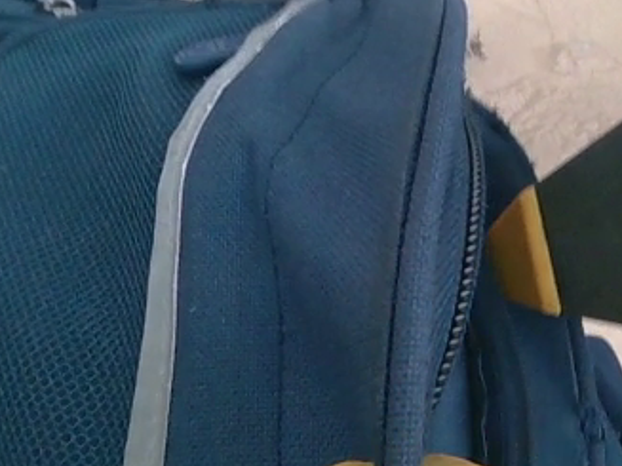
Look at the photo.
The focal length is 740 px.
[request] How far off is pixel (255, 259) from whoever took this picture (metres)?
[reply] 0.144 m
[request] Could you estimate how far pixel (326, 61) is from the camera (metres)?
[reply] 0.164 m
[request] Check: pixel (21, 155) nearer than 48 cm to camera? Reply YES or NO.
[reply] YES
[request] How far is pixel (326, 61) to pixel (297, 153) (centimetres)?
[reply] 2.6 cm
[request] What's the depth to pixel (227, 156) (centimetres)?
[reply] 15.1 cm
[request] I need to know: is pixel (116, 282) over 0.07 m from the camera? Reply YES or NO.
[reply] YES
